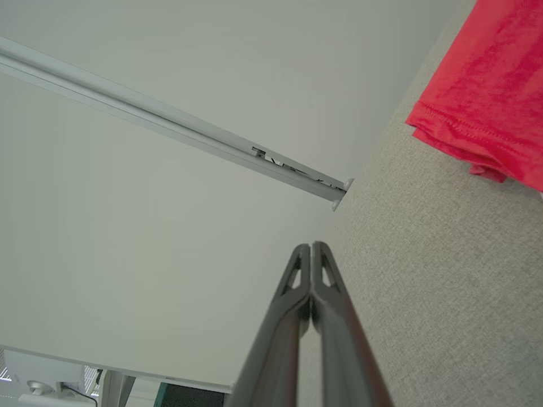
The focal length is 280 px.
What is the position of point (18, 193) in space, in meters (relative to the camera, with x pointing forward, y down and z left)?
(0.814, -0.025, 0.675)

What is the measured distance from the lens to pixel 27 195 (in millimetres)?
815

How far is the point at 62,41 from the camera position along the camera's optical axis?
66.3cm

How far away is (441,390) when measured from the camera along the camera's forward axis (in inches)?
5.91

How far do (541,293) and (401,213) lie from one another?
0.140 meters

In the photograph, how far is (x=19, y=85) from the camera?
696mm

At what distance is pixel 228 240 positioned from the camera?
2.826ft

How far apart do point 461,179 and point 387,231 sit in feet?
0.287

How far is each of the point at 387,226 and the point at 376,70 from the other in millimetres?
504

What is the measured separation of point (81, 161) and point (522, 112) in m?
0.886

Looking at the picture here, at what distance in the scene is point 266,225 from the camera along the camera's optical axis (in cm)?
83.1

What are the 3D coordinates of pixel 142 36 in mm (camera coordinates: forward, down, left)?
(648, -354, 271)

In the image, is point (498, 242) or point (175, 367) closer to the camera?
point (498, 242)

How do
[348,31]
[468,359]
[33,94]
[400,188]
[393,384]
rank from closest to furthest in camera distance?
[468,359] → [393,384] → [400,188] → [348,31] → [33,94]

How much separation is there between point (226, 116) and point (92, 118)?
31.7 cm

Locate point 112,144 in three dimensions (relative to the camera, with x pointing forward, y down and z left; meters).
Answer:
(0.754, -0.143, 0.392)

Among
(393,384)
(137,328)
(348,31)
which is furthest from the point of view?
(137,328)

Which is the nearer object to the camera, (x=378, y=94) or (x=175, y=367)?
(x=378, y=94)

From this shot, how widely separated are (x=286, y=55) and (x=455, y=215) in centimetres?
56.7

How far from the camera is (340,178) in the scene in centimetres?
75.4

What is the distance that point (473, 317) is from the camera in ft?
0.491

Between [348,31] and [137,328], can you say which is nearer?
[348,31]

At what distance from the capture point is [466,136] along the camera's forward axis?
0.521ft
